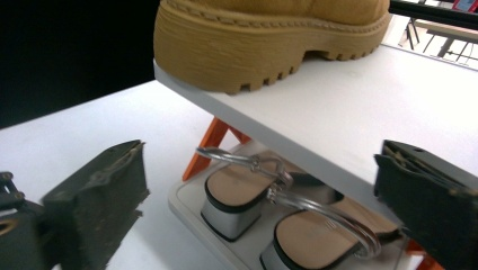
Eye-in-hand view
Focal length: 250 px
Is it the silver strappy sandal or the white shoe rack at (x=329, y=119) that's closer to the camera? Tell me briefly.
The white shoe rack is nearer the lens.
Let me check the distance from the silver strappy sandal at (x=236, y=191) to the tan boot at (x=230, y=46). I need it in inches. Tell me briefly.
Straight line: 5.6 inches.
